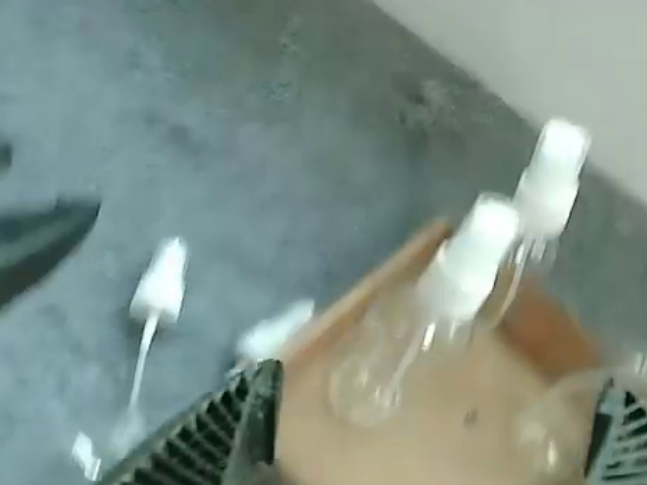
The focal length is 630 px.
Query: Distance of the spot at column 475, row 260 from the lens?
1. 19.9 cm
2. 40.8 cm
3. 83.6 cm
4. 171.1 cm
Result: 1. 19.9 cm
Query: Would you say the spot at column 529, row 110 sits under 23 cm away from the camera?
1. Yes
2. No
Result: 2. No
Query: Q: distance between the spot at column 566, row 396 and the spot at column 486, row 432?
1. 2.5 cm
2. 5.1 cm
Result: 2. 5.1 cm
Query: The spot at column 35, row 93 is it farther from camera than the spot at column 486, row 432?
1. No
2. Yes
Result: 2. Yes
